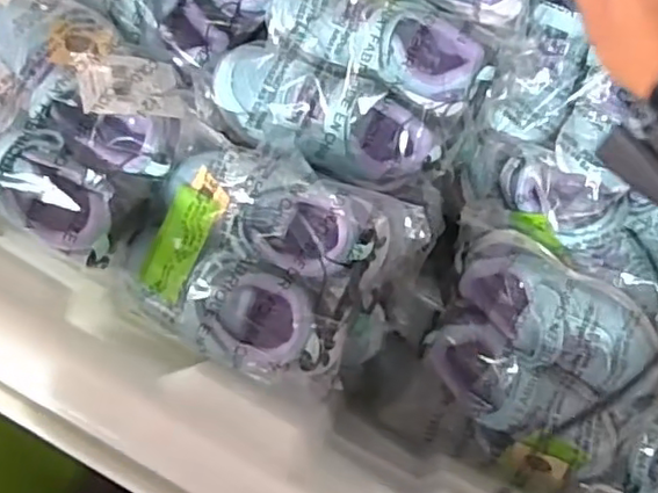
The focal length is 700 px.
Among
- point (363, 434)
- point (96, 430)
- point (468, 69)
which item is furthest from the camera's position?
point (363, 434)

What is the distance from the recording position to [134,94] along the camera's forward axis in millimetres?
528

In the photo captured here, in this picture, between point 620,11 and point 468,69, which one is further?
point 468,69

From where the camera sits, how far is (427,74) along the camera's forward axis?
521 mm

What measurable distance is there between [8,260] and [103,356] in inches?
4.41

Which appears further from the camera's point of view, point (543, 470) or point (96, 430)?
point (543, 470)

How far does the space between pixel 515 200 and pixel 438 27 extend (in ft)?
0.55

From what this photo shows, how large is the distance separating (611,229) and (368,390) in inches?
9.93

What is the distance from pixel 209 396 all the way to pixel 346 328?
0.351 ft

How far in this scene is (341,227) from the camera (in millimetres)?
474

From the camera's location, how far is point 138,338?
1.686 ft

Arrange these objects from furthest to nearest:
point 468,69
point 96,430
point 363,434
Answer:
1. point 363,434
2. point 468,69
3. point 96,430

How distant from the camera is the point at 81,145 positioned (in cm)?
51.8

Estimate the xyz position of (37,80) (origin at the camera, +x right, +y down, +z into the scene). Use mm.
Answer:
(-209, -123, 522)

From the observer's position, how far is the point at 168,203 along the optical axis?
1.796 ft

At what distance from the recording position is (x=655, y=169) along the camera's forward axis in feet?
1.36

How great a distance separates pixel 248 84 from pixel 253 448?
26.1 cm

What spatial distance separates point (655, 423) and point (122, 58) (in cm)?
51.1

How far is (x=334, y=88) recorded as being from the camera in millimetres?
516

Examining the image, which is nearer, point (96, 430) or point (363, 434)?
point (96, 430)

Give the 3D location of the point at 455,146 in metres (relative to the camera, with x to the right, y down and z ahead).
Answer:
(0.106, -0.084, 0.565)

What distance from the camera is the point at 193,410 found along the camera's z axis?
43.8 cm

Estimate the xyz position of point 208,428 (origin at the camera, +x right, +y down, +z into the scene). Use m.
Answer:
(-0.068, 0.105, 0.431)
